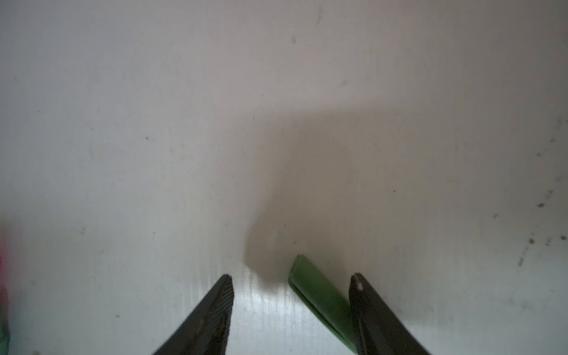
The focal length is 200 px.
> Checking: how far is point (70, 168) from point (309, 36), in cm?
15.6 cm
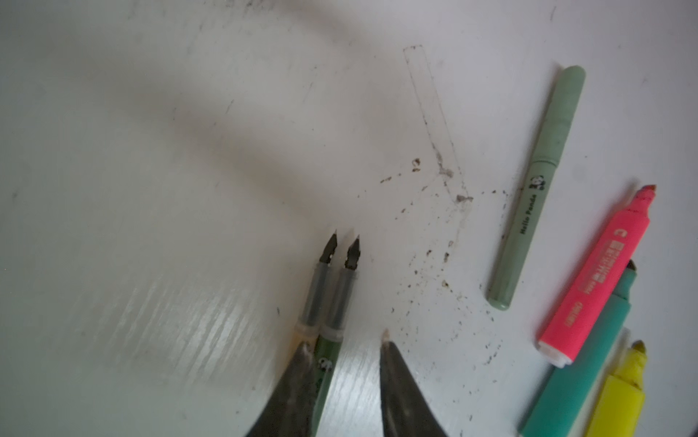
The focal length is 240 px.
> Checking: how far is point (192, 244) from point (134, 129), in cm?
5.2 cm
